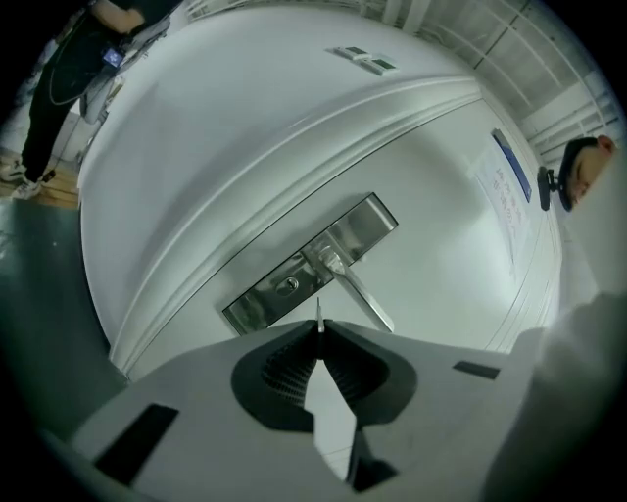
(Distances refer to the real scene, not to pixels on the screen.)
Quick check: how far is the spot at (402, 133) from the spot at (226, 243)? Answer: 40.7 centimetres
quick check: the spot at (356, 343) or the spot at (226, 243) closer to cam? Answer: the spot at (356, 343)
Can you tell how far the spot at (217, 317) is from the camera? Answer: 22.4 centimetres
What's the camera depth reading for the spot at (198, 337)? Answer: 22.4 centimetres
